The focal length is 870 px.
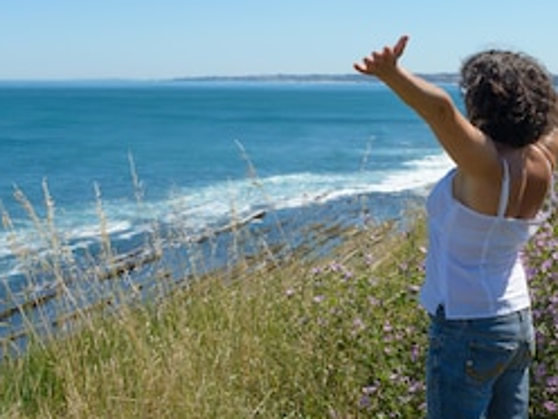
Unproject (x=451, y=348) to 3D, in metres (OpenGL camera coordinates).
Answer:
(0.59, -0.47, -3.11)

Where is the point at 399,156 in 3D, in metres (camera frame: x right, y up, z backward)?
(5.58, 2.52, -41.37)

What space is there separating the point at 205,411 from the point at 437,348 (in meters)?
1.65

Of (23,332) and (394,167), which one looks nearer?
(23,332)

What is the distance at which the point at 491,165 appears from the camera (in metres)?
2.90

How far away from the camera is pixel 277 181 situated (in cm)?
3021

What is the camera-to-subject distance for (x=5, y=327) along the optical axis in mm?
9632

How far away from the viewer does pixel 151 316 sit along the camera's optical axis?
269 inches

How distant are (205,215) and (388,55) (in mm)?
17417

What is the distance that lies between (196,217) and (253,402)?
15210mm

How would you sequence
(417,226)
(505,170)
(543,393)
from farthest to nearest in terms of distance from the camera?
(417,226), (543,393), (505,170)

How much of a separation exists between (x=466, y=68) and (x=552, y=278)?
1060mm

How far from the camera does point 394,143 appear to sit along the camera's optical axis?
53901 mm

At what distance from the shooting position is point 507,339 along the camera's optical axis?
310cm

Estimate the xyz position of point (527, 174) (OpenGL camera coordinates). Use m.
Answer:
(0.83, 0.12, -3.02)

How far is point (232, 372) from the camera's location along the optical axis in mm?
5195

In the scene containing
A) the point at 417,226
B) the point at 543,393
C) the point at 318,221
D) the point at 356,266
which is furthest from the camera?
the point at 318,221

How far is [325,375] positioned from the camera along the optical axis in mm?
4384

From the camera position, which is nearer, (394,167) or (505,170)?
(505,170)

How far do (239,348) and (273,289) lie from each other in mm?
1247

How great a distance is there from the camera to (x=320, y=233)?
43.5 ft

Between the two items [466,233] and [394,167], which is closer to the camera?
[466,233]

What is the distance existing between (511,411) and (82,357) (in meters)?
3.59
